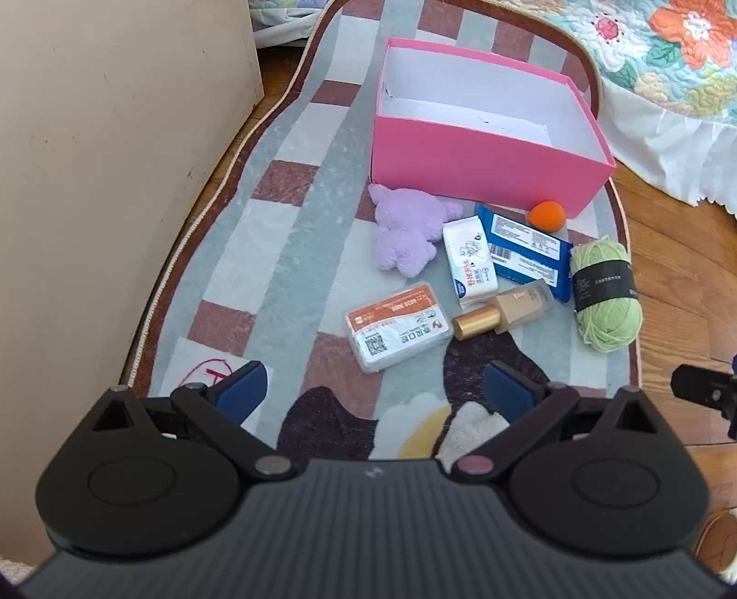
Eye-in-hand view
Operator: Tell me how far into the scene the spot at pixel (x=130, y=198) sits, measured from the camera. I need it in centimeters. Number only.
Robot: 26.0
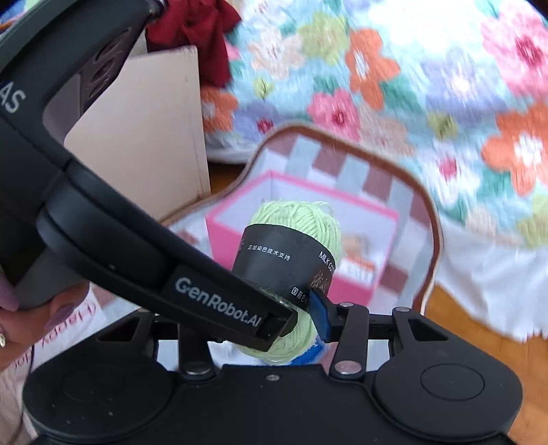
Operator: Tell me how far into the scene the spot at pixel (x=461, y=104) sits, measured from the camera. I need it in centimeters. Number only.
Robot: 27.5
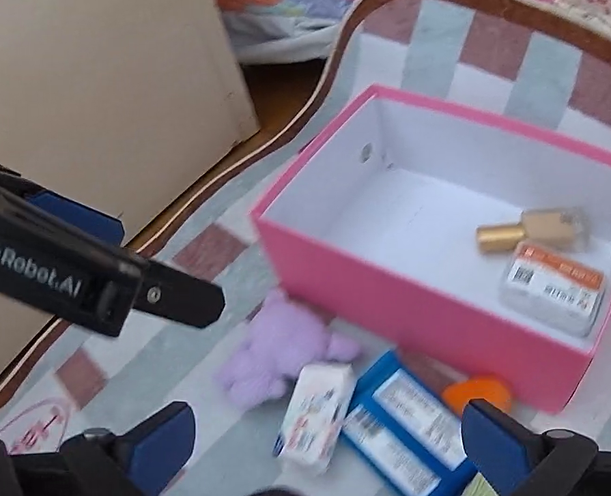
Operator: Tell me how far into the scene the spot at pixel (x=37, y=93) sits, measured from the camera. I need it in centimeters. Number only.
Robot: 43.6
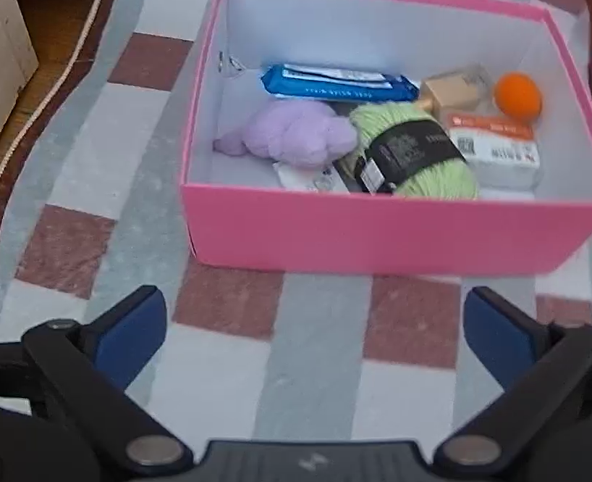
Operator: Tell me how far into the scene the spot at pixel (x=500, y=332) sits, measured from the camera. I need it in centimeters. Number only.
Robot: 12.5
